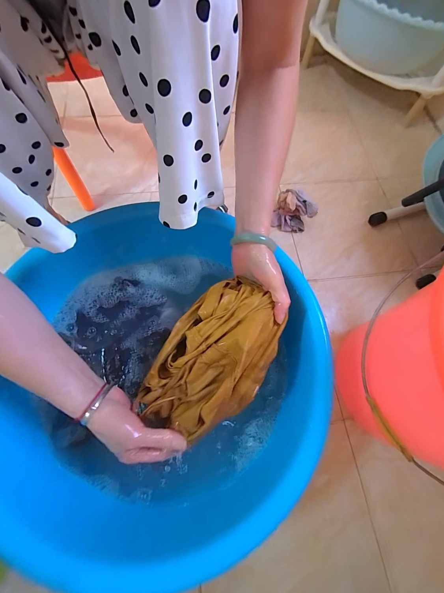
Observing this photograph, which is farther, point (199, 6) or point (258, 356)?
point (258, 356)

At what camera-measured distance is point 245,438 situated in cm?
37.4

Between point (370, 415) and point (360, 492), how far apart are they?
133mm

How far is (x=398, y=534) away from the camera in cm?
40.5

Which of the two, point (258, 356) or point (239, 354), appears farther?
point (258, 356)

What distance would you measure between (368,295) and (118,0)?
1.957 ft

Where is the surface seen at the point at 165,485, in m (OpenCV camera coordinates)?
(-0.082, 0.275, 0.349)

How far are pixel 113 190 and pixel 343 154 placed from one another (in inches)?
26.96

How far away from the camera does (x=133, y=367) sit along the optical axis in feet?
1.324

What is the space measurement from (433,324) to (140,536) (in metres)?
0.431

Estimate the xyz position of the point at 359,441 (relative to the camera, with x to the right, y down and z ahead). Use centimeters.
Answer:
(25.9, 27.2, 45.2)

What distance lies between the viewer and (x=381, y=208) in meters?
0.665

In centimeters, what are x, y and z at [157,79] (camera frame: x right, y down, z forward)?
(-5.4, -18.2, 20.1)

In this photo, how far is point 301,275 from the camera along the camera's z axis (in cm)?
38.4

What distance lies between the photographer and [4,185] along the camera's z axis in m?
0.214

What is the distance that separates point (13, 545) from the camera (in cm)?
26.2

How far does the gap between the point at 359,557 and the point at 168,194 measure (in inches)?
24.86

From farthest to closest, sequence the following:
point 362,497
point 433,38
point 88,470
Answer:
point 433,38 > point 362,497 > point 88,470

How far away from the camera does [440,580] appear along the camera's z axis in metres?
0.387

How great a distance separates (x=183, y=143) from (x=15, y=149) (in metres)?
0.187

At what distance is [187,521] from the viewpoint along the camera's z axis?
324mm

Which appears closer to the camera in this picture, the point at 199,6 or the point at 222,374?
the point at 199,6

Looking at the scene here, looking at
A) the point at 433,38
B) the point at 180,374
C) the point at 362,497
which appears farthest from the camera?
the point at 433,38
